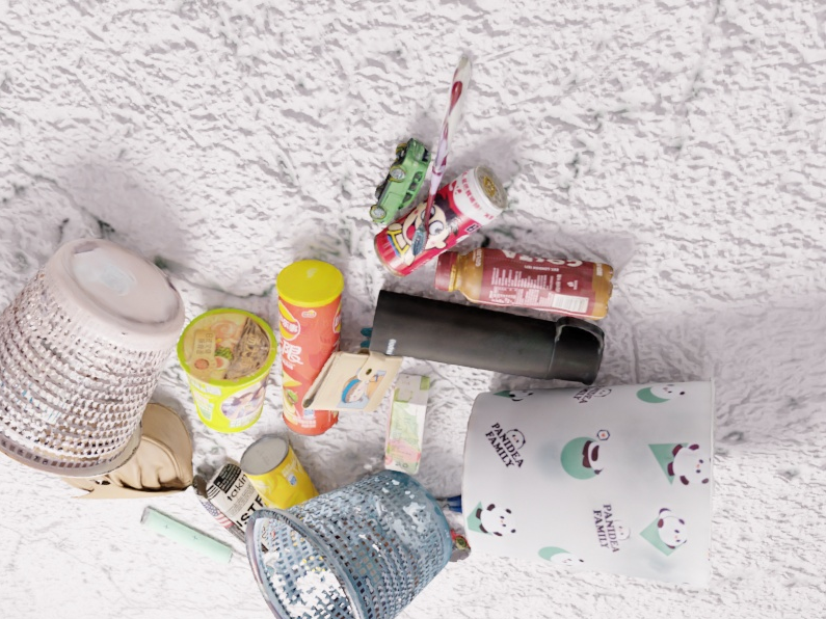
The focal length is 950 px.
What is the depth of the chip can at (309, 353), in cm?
107.6
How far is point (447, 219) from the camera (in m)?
0.908
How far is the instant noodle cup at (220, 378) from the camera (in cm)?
110.8
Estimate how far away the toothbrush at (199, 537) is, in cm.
142.6
